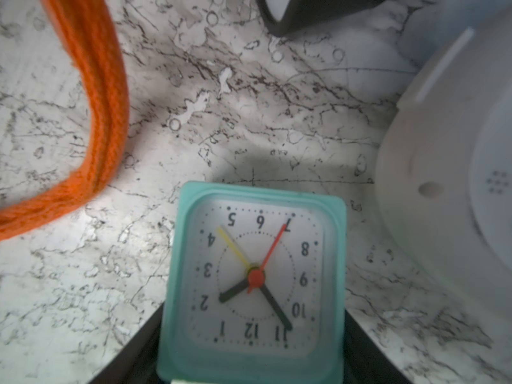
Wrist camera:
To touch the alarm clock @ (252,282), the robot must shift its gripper 0.1 centimeters left, 2.6 centimeters up and 0.8 centimeters back.
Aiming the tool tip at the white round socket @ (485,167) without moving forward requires 7.0 centimeters right and 6.4 centimeters up.
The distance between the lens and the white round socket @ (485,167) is 6.5 centimeters.
